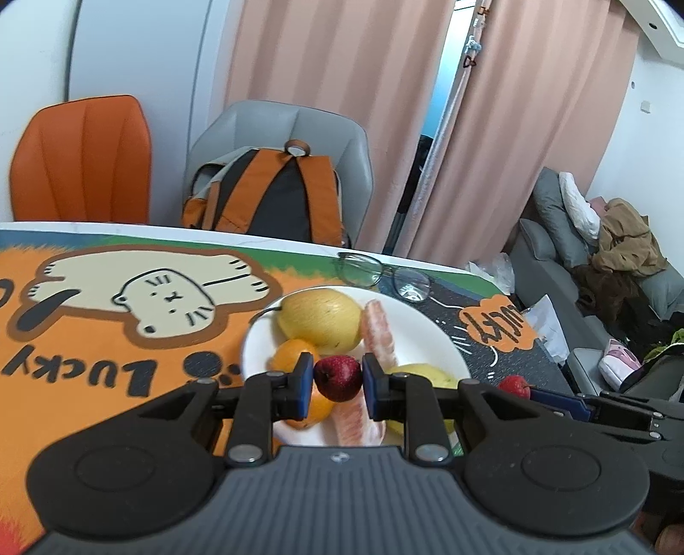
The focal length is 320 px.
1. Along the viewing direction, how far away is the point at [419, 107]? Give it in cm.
132.3 cm.
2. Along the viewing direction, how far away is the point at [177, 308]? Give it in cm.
30.7 cm.
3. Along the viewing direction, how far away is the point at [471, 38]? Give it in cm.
107.8 cm.
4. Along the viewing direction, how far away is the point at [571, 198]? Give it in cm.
160.2 cm.
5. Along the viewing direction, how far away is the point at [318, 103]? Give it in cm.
125.4 cm.
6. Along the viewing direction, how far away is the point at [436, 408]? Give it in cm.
8.1 cm.
